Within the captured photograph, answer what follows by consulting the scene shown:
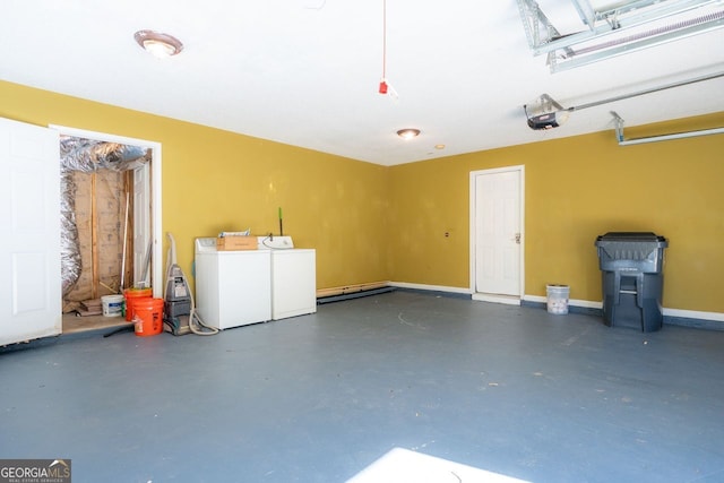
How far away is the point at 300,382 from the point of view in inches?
106

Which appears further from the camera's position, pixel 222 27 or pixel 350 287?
pixel 350 287

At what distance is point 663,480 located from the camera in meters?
1.61

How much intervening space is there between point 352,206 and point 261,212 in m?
1.92

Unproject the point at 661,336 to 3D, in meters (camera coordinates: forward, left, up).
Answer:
(3.97, -3.25, -1.03)

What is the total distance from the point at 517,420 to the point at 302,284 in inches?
134

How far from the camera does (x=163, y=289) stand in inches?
173

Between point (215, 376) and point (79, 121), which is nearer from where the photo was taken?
point (215, 376)

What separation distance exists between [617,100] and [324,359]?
13.1 feet

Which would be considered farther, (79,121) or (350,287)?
(350,287)

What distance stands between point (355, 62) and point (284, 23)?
733 mm

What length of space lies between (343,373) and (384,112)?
294 centimetres

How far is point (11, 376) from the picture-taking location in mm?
2816

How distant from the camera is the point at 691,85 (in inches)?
139

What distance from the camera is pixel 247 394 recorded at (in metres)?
2.49

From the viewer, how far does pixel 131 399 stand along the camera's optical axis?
2398 mm

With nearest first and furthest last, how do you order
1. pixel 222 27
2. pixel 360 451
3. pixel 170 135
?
pixel 360 451 < pixel 222 27 < pixel 170 135

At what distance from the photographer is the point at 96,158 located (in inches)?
204

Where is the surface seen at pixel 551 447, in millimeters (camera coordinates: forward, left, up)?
(1861, -966, -1050)

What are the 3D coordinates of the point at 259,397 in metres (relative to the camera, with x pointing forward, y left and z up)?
(2.44, 0.68, -1.04)

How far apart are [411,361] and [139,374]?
7.14 feet

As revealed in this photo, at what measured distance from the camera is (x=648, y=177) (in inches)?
185

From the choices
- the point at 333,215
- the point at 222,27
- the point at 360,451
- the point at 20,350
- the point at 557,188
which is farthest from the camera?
the point at 333,215
